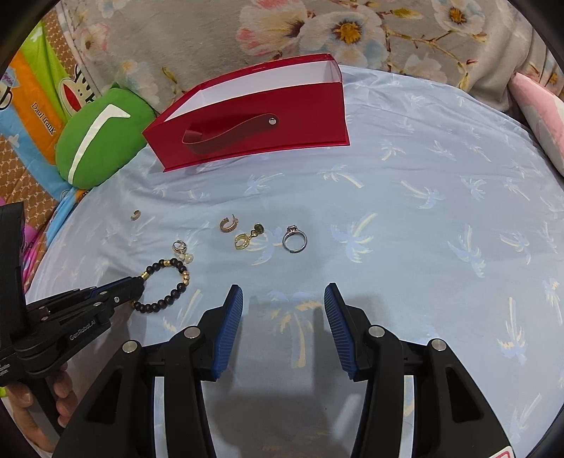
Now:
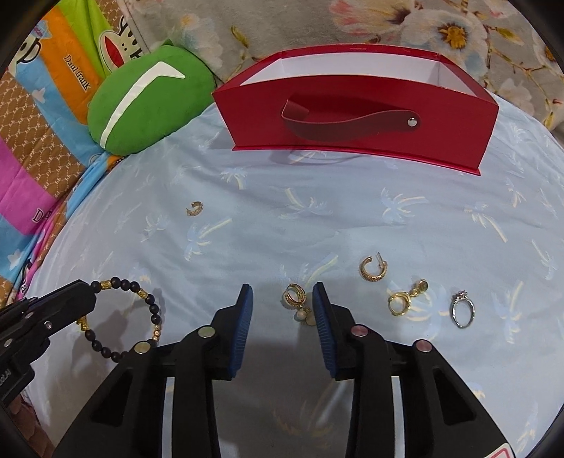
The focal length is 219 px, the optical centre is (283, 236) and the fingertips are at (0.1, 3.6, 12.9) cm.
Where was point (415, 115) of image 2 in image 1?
[273, 115]
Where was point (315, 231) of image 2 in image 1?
[199, 211]
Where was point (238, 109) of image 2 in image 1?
[161, 141]
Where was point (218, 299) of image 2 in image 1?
[142, 261]
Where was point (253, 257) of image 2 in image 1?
[163, 234]
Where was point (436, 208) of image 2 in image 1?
[291, 177]
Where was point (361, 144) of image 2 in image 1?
[244, 148]
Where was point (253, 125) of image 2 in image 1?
[172, 151]
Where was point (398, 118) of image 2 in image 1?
[262, 121]
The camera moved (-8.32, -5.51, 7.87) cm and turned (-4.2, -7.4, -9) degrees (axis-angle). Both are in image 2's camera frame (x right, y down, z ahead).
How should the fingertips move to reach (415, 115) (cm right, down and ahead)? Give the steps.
In image 1: (273, 115)
Lens distortion: too large to triangulate
Estimated depth ≈ 15.8 cm
Right of the camera ≈ 12.7 cm
Down from the camera ≈ -11.7 cm
From the fingertips = (right, down, depth) - fingertips = (12.7, -11.7, 15.8) - (0.1, 3.6, 12.9) = (12.6, -15.3, 2.9) cm
Between the fingers? no
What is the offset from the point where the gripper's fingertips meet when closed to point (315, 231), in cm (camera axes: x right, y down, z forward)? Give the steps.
In image 1: (199, 211)
Lens distortion: too large to triangulate
Estimated depth ≈ 16.6 cm
Right of the camera = (x - centre x) × depth / focal length = (315 - 283) × 16.6 / 219 = 2.4 cm
Down from the camera = (y - centre y) × depth / focal length = (231 - 236) × 16.6 / 219 = -0.4 cm
From the fingertips = (right, down, depth) - fingertips = (2.4, -0.4, 16.6) - (0.1, 3.6, 12.9) = (2.3, -4.0, 3.7) cm
Between the fingers? no
